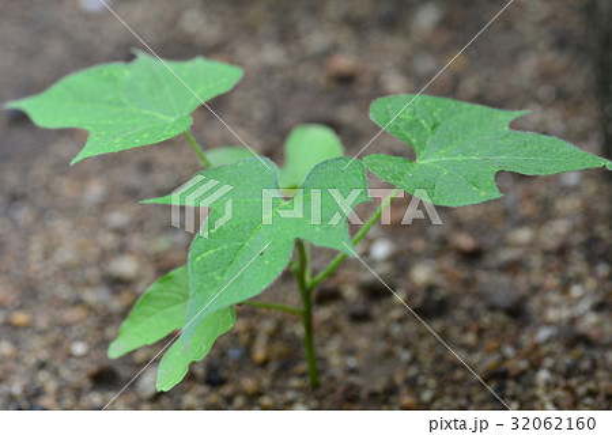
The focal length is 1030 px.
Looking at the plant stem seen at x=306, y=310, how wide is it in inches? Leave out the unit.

0.1

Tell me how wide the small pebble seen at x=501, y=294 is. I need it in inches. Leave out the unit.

0.4

